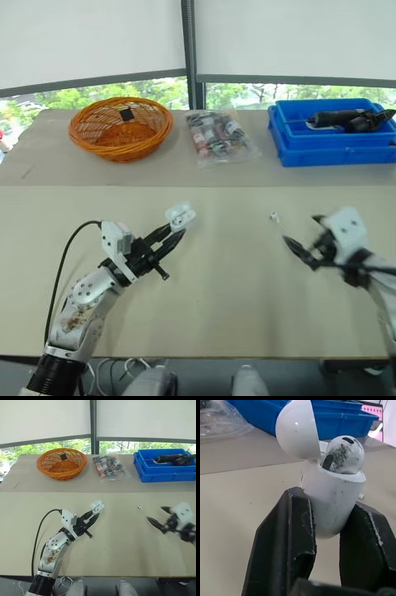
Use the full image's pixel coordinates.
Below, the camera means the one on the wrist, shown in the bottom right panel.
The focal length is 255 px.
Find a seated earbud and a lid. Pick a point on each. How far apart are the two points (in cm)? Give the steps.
Seated earbud: pixel (345, 455), depth ~ 8.3 cm
Lid: pixel (297, 424), depth ~ 7.7 cm
Difference across the image ~ 1.7 cm
Depth difference = 8.3 - 7.7 = 0.6 cm
Total distance = sqrt(difference across the image**2 + depth difference**2) = sqrt(1.7**2 + 0.6**2) = 1.8 cm
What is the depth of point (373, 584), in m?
0.07
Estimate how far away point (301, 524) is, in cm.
7.0
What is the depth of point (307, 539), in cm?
6.6
